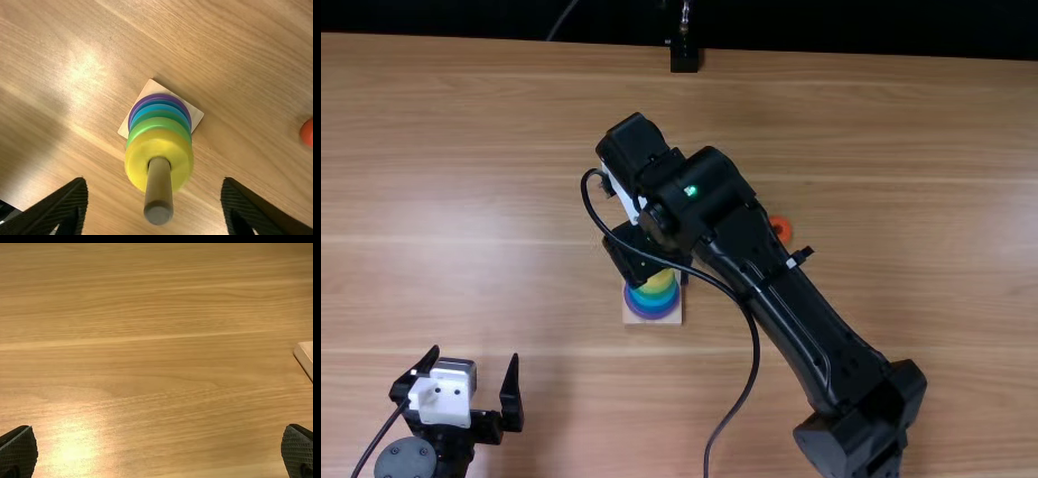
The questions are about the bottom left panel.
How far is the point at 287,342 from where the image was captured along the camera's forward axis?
309mm

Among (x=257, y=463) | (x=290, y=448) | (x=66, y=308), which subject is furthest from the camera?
(x=66, y=308)

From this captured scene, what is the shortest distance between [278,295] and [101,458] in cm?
33.0

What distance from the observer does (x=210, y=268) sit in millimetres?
434

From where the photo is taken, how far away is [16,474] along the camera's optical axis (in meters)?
0.07

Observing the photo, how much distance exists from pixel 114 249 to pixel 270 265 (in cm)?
28.1

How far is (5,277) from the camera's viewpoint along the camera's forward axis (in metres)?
0.41

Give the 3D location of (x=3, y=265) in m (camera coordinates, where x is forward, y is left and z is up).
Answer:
(0.430, 0.258, 0.159)

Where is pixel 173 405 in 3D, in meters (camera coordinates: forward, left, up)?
(0.247, -0.016, -0.042)

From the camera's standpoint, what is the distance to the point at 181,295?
375 millimetres

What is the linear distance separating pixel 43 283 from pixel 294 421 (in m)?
0.38

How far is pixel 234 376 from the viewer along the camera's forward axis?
0.27 meters

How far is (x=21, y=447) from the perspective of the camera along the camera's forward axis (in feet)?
0.24

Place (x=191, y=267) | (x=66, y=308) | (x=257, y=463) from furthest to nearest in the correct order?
(x=191, y=267) → (x=66, y=308) → (x=257, y=463)

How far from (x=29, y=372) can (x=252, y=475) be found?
0.23 m

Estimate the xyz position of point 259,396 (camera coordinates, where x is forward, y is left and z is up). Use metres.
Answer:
(0.256, -0.100, -0.035)

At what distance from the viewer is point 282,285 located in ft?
1.31

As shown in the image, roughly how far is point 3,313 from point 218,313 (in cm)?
28.6

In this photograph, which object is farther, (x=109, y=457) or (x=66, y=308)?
(x=66, y=308)

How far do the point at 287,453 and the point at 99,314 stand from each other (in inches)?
11.82

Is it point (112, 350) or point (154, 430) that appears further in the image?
point (112, 350)

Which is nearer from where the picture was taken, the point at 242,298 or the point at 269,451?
the point at 269,451

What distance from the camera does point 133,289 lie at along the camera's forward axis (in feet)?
1.27
